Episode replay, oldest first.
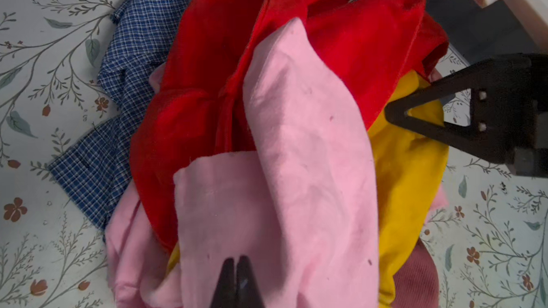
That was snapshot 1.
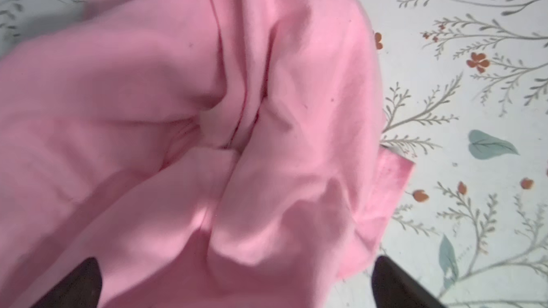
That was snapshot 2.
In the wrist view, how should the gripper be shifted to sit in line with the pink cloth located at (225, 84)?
left 4 mm, up 27 mm
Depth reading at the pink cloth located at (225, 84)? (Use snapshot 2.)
171 mm
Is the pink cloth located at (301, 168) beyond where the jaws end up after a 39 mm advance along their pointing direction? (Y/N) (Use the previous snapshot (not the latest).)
Y
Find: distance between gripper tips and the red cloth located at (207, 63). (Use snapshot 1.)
167 mm
